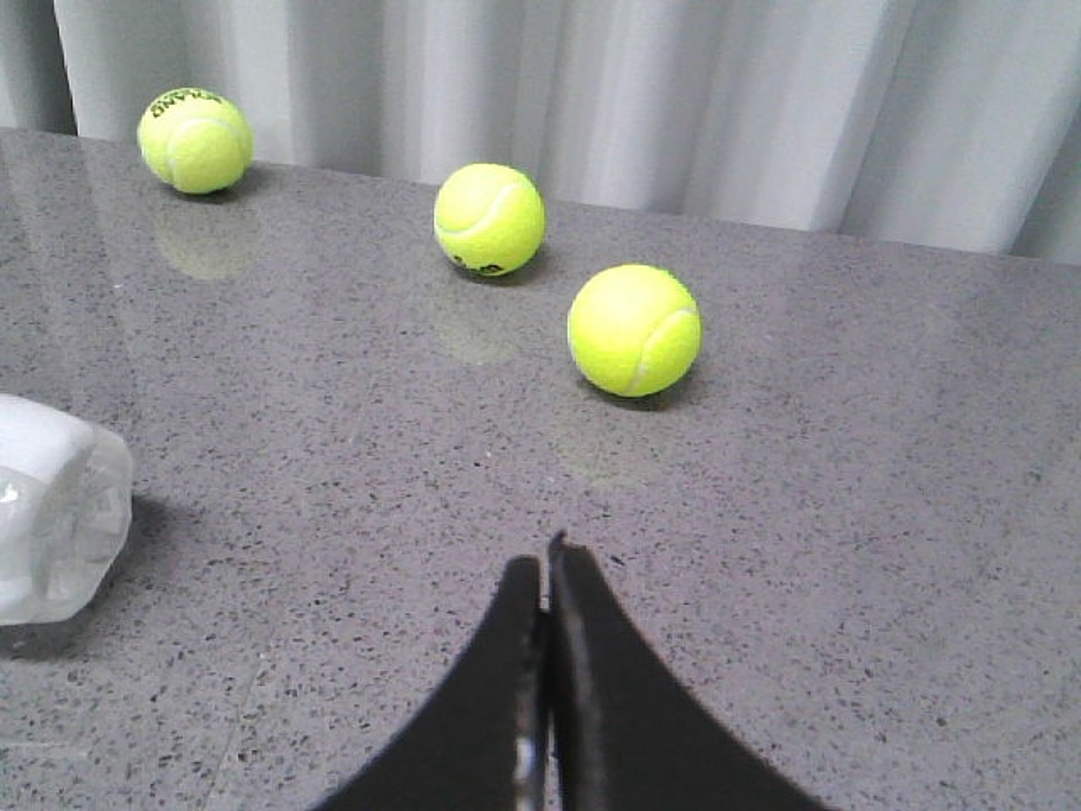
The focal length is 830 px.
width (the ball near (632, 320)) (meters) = 0.06
